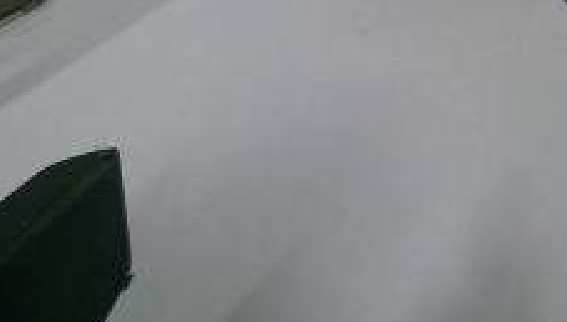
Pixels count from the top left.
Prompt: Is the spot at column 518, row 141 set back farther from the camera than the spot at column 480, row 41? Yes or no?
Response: No.

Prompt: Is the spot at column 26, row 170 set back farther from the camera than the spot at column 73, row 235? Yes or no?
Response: Yes.

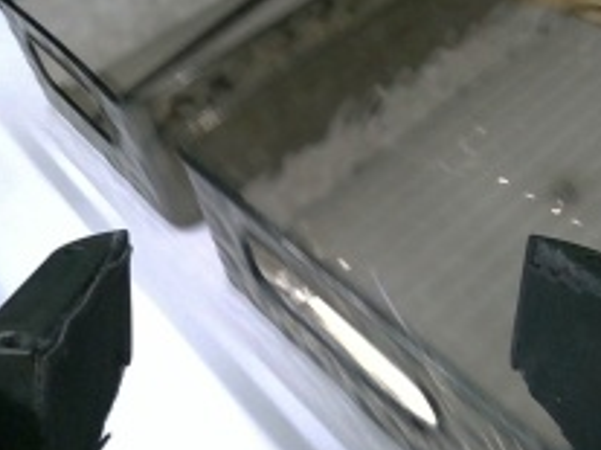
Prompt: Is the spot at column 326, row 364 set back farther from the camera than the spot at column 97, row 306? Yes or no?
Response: Yes.

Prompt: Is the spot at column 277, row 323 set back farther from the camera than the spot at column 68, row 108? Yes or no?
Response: No.

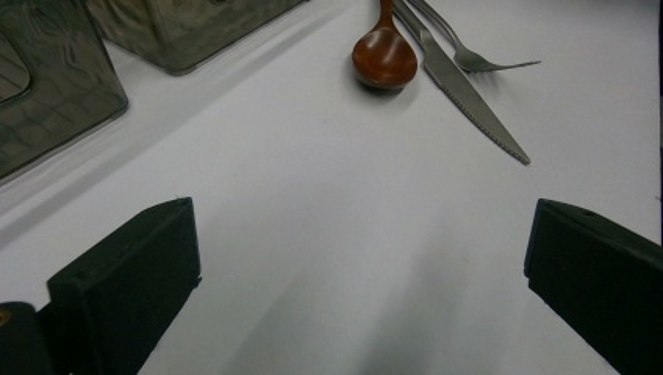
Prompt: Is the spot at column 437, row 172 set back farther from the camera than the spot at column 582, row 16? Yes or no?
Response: No.

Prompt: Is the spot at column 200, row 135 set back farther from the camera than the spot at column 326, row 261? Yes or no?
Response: Yes.

